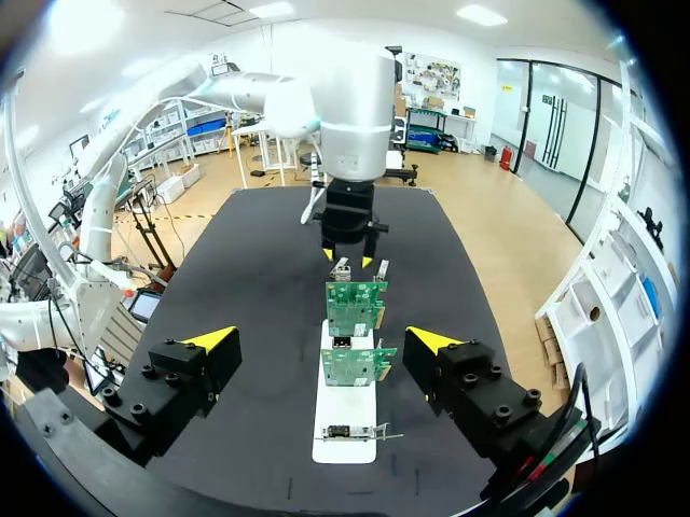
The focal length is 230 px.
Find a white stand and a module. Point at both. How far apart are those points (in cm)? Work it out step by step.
White stand: pixel (341, 404), depth ≈ 25.5 cm
Module: pixel (356, 309), depth ≈ 26.3 cm
Difference in the image plane ≈ 13.7 cm
Depth difference = 26.3 − 25.5 = 0.8 cm
Straight-line distance = √(difference in the image plane² + depth difference²) = √(13.7² + 0.8²) = 13.7 cm
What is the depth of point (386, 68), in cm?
19.4
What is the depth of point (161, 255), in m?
1.607
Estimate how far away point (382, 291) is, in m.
0.239
